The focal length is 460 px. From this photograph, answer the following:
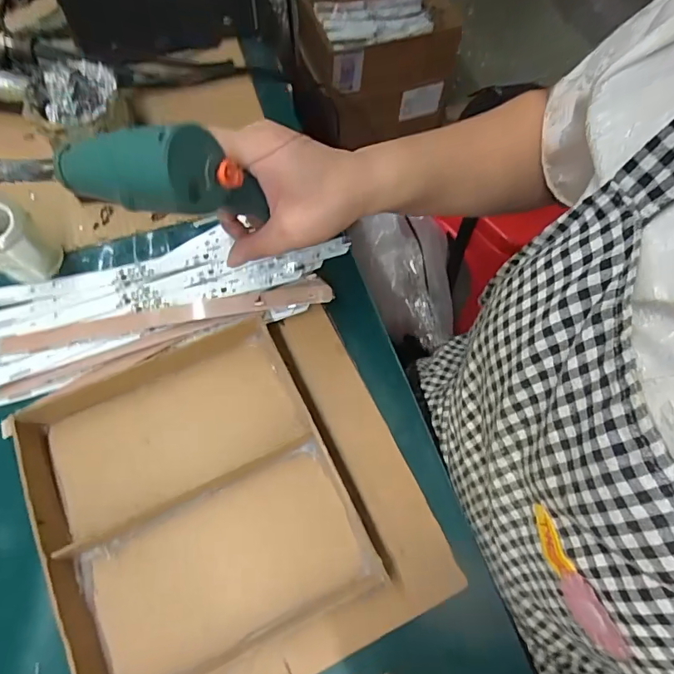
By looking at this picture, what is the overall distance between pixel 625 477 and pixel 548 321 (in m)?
0.083

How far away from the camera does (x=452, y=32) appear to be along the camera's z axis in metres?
1.126

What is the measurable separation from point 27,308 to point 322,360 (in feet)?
0.867

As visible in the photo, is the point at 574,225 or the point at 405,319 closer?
the point at 574,225

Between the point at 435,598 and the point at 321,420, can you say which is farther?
the point at 321,420

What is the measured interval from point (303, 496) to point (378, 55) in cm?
111.7

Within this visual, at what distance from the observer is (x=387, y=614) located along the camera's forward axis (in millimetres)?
312

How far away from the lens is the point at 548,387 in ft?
0.776

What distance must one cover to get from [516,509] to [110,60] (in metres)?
0.539

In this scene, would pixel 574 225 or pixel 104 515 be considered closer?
pixel 574 225

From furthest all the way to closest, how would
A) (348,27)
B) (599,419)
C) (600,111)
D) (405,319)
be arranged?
(348,27) > (405,319) > (600,111) > (599,419)

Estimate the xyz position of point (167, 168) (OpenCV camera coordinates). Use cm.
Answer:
(-8.2, -8.1, 23.1)

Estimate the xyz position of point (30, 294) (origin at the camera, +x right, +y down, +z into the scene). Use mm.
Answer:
(-273, -36, 416)

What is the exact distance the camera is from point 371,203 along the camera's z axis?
1.084ft

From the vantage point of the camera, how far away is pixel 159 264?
1.370 ft

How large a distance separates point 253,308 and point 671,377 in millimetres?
287

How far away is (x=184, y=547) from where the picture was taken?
0.339m

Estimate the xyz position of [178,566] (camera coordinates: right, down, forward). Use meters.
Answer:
(-0.118, 0.171, 0.333)

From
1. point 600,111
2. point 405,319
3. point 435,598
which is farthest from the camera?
point 405,319

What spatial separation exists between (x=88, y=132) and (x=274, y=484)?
34.3 centimetres

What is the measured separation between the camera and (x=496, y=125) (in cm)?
38.4

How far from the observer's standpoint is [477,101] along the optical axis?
897 millimetres

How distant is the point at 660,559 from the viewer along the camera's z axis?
171 millimetres
